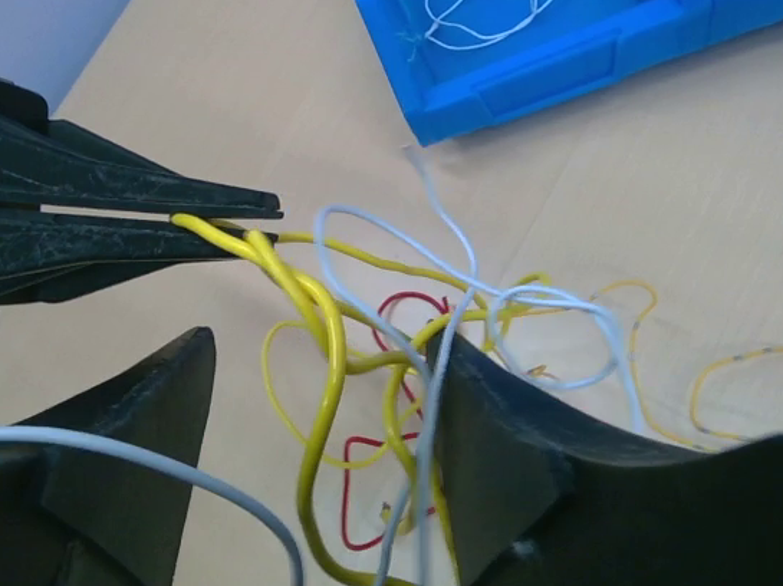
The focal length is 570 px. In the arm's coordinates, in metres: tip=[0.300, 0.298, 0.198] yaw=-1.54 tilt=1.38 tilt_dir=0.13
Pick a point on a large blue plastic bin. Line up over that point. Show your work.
Large blue plastic bin: pixel (673, 5)
Spot straight below the gripper: (482, 442)
Offset right in the picture ≈ 0.129 m
Offset up in the picture ≈ 0.175 m
Picture right, in the arm's axes = (cos(yaw), sin(yaw)) = (cos(-1.54), sin(-1.54)) = (0.031, -1.000)
Picture up, in the arm's axes = (-sin(yaw), cos(yaw)) = (1.000, 0.031)
Move = offset right * picture right + offset up * picture up = 0.129 * (0.031, -1.000) + 0.175 * (1.000, 0.031) = (0.179, -0.124) m
Target = tip + move = (0.300, 0.298) + (0.179, -0.124) = (0.479, 0.174) m
Distance to move = sqrt(0.179^2 + (-0.124)^2) = 0.218 m
Already lined up (within 0.02 m)? 0.218 >= 0.02, so no
